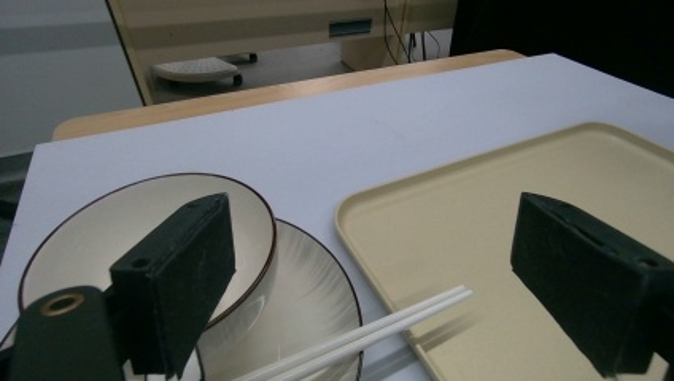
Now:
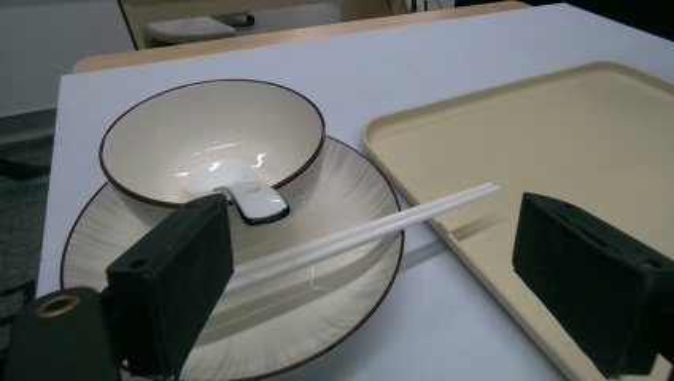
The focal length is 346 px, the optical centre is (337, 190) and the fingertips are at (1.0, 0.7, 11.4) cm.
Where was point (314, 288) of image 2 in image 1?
out of view
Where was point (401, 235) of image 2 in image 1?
[359, 357]
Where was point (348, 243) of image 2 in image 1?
[300, 372]
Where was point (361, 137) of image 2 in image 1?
[333, 218]
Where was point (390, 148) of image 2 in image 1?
[362, 230]
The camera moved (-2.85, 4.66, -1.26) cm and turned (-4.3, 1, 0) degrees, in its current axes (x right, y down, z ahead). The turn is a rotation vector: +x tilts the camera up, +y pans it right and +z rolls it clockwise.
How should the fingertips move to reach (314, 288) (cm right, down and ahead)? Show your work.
Match in image 1: out of view, so can't triangulate
Depth ≈ 19.4 cm
Right of the camera = (x − centre x) × depth ÷ focal length = (314 − 337) × 19.4 ÷ 346 = -1.3 cm
Down from the camera = (y − centre y) × depth ÷ focal length = (288 − 190) × 19.4 ÷ 346 = 5.5 cm
From the fingertips = (right, down, depth) − fingertips = (-1.3, 5.5, 19.4) − (1.0, 0.7, 11.4) = (-2.3, 4.8, 8.0) cm
Would closing now pinch that exact spot? no
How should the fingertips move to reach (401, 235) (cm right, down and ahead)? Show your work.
Match in image 1: (359, 357)
Lens distortion: small
With the camera's turn undone = (359, 357) rotated by (4.3, -1, 0) degrees = (352, 326)
Disparity in y = 326 − 235 = 91 px
Pixels from centre = 326 − 190 = 136 px
Depth = (focal length × move down − pixels from centre × move ahead) ÷ disparity = (346 × 4.66 − 136 × (-1.26)) ÷ 91 = (1612.36 − (-171.36)) ÷ 91 = 1783.72 ÷ 91 = 19.6 cm
Right of the camera = (x − centre x) × depth ÷ focal length = (401 − 337) × 19.6 ÷ 346 = 3.6 cm
Down from the camera = (y − centre y) × depth ÷ focal length = (235 − 190) × 19.6 ÷ 346 = 2.5 cm
From the fingertips = (right, down, depth) − fingertips = (3.6, 2.5, 19.6) − (1.0, 0.7, 11.4) = (2.6, 1.8, 8.2) cm
Would closing now pinch that exact spot? no
